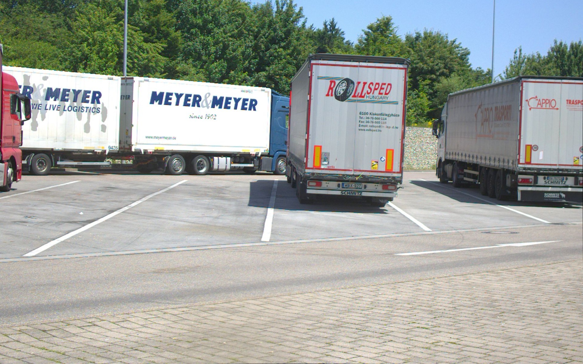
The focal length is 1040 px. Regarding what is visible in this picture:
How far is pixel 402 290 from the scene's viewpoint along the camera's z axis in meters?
10.8

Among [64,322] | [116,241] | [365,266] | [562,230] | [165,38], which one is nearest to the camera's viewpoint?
[64,322]

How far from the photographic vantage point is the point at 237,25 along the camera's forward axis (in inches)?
2311

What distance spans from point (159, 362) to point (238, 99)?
130 ft

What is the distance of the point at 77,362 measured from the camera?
6963 mm

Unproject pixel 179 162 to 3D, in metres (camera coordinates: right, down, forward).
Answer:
(-4.68, -0.68, 44.37)

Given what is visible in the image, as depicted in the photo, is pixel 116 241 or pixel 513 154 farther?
pixel 513 154

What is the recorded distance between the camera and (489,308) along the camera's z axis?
9862 millimetres

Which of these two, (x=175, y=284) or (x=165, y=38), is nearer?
(x=175, y=284)

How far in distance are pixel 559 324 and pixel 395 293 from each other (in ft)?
6.50

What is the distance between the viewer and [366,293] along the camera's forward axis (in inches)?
412

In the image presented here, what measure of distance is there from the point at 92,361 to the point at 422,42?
67.9 meters

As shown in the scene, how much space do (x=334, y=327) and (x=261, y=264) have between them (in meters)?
5.99

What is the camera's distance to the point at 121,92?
41.9 metres

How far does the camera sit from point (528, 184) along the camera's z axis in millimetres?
32959

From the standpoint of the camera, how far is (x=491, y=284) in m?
11.5

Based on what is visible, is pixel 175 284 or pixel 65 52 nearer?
pixel 175 284

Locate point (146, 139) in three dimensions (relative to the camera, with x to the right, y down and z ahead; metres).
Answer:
(-5.91, -1.60, 43.04)

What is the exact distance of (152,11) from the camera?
184 ft

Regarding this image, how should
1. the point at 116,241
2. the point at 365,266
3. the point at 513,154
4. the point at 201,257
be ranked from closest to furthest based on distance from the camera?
the point at 365,266 < the point at 201,257 < the point at 116,241 < the point at 513,154

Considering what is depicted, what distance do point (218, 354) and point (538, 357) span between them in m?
2.32

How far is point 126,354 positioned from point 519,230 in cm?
1711

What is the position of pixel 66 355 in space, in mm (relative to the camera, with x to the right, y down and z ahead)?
(-1555, 1222, 7233)
